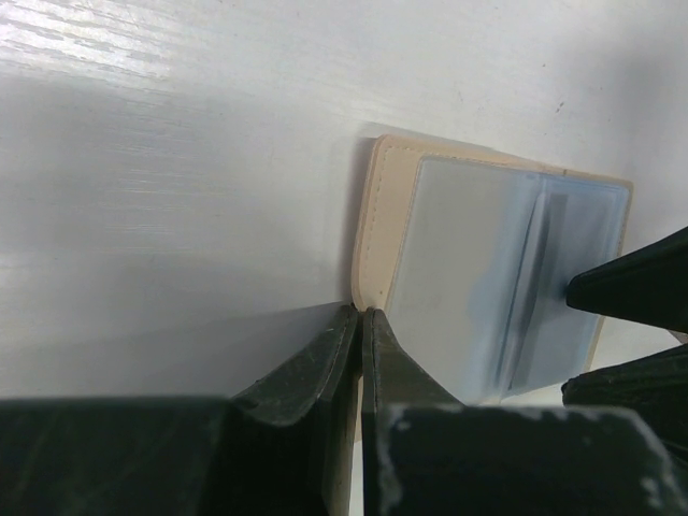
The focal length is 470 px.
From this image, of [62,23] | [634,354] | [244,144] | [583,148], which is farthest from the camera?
[634,354]

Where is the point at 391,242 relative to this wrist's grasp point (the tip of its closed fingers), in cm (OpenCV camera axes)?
(0.9, -2.3, 0.1)

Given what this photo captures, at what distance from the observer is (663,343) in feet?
0.945

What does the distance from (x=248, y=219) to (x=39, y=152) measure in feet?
0.156

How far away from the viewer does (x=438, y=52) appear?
5.68 inches

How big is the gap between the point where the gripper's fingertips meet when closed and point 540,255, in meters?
0.088

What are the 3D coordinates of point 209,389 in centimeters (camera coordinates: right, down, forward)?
(-3.8, 3.7, 13.5)

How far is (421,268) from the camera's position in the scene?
6.26 inches

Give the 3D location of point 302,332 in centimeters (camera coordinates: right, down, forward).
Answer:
(-1.3, 2.3, 14.6)

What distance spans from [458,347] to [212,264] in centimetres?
10.1

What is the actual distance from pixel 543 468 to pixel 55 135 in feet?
0.362

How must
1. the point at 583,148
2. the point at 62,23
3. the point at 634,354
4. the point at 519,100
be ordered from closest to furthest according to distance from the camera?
the point at 62,23 < the point at 519,100 < the point at 583,148 < the point at 634,354

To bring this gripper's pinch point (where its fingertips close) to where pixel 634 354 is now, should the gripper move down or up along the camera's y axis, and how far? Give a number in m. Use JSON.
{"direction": "down", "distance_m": 0.040}

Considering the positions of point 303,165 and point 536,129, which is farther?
point 536,129

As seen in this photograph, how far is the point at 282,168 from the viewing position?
12.9 cm

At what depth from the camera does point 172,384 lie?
12.9cm

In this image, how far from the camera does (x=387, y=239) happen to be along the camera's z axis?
14.9cm

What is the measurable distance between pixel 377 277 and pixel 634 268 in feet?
0.364

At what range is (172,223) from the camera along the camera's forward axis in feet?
0.388

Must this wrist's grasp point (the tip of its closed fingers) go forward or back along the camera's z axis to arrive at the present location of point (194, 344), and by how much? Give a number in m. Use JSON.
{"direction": "back", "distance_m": 0.020}

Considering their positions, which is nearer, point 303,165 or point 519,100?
point 303,165

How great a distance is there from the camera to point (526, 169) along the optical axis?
0.174 meters

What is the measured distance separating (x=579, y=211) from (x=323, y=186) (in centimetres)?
12.5

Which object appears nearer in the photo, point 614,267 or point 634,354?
point 614,267

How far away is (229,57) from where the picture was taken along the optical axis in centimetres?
11.5

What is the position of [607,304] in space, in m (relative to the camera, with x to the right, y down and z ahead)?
(0.114, 0.020, 0.192)

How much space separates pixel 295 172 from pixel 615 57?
0.154 metres
